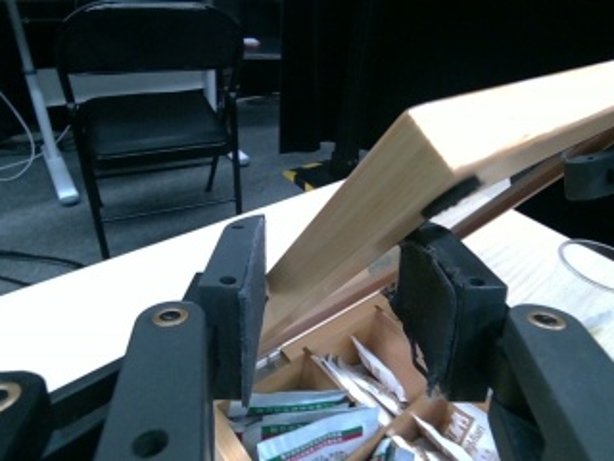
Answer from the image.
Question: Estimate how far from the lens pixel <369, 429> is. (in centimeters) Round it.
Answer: 23 centimeters

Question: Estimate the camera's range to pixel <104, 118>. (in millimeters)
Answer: 1226 millimeters

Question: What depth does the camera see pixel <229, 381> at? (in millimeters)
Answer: 80 millimeters

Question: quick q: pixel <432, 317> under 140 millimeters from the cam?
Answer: Yep

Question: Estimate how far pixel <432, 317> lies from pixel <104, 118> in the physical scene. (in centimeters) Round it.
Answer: 135 centimeters

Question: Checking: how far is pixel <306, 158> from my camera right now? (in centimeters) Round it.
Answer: 206 centimeters

